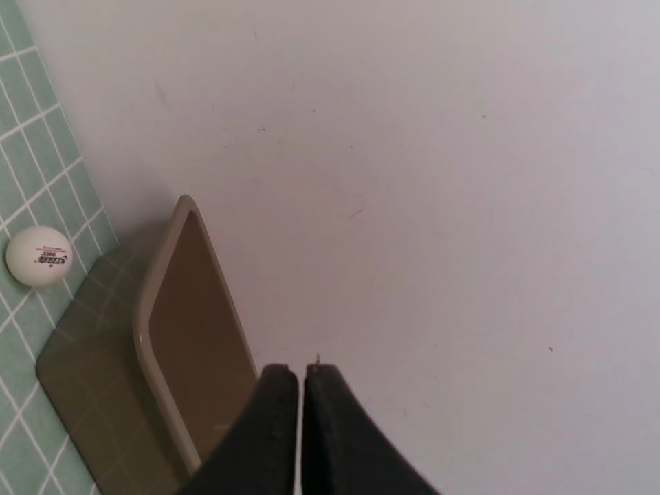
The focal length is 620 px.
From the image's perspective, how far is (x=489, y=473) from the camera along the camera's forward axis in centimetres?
70.4

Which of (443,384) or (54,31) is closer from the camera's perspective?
(54,31)

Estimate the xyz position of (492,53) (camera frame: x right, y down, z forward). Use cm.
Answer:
(12.9, -15.4, 50.7)

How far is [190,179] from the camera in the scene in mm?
561

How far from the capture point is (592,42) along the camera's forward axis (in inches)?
19.96

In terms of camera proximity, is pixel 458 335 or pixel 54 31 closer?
pixel 54 31

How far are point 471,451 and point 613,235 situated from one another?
0.915 ft

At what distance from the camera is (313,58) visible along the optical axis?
0.511 m

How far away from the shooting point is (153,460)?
1.377 ft

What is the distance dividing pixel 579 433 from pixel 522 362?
112 millimetres

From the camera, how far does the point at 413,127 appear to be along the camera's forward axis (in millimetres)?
535

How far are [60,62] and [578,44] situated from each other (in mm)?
423

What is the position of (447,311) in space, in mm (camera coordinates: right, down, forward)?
(115, 63, 616)

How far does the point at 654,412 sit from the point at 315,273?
1.249 feet

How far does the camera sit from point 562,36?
0.504m

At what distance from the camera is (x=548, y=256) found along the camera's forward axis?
1.926 ft
